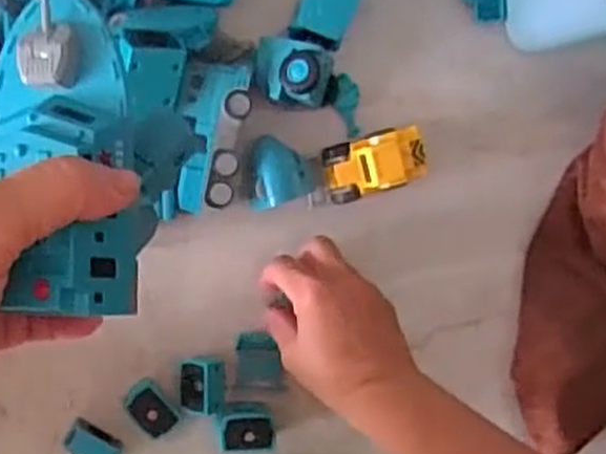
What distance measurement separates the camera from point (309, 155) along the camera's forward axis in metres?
0.557

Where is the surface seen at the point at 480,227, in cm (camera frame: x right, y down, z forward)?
(12.2, 0.1, 59.4)

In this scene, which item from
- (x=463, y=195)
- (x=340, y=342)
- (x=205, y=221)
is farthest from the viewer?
(x=463, y=195)

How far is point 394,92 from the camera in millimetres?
572

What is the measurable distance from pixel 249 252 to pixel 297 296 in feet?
0.229

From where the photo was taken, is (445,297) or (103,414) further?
(445,297)

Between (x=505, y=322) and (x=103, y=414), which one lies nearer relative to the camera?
(x=103, y=414)

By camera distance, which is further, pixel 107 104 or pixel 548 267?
pixel 548 267

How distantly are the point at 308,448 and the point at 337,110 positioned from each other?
23.1 centimetres

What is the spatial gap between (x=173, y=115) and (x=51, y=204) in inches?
10.72

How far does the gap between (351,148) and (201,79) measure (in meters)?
0.108

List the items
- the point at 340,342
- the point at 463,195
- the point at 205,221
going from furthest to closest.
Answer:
the point at 463,195 → the point at 205,221 → the point at 340,342

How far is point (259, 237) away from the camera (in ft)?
1.801

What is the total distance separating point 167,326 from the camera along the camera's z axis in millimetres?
538

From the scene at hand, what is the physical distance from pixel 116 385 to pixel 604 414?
1.133 ft

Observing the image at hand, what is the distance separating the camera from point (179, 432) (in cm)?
54.7

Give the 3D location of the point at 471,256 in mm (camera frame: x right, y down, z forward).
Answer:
(116, 22, 594)

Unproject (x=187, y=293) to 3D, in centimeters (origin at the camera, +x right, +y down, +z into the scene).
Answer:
(-7.7, 4.4, 53.8)

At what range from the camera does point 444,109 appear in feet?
1.910

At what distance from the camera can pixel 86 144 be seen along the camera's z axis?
25.5 centimetres

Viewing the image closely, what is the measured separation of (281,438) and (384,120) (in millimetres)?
229

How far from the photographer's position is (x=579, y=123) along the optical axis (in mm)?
596

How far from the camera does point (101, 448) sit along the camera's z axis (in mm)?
520
